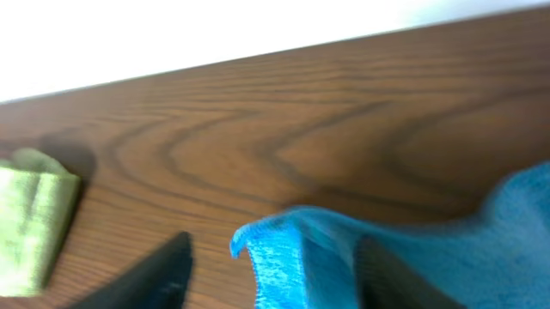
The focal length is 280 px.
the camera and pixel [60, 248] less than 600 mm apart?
Yes
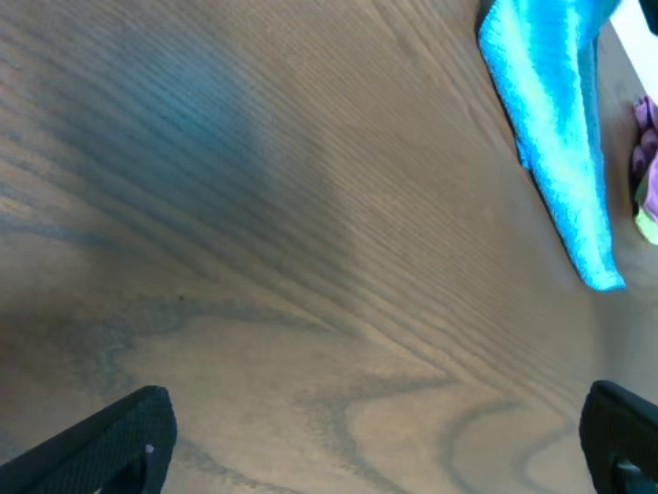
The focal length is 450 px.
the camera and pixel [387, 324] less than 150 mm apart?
No
